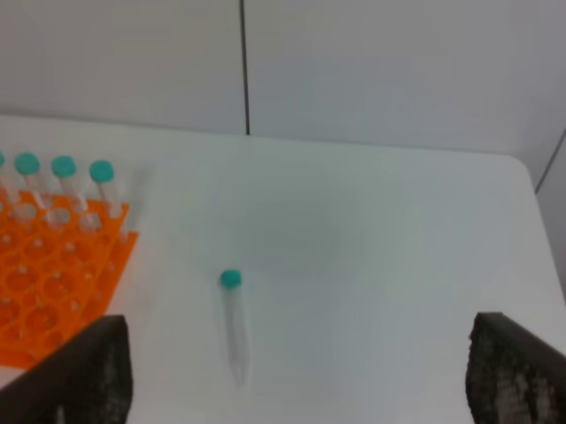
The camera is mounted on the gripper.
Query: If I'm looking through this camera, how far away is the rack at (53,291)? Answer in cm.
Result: 48.7 centimetres.
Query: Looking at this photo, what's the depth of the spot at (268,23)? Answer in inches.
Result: 22.9 inches.
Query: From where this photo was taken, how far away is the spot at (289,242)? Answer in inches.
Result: 23.1 inches.
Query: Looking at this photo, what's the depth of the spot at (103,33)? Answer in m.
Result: 0.609 metres.
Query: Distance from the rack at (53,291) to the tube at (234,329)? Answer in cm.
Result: 16.7 centimetres.
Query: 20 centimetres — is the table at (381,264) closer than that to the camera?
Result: Nope.
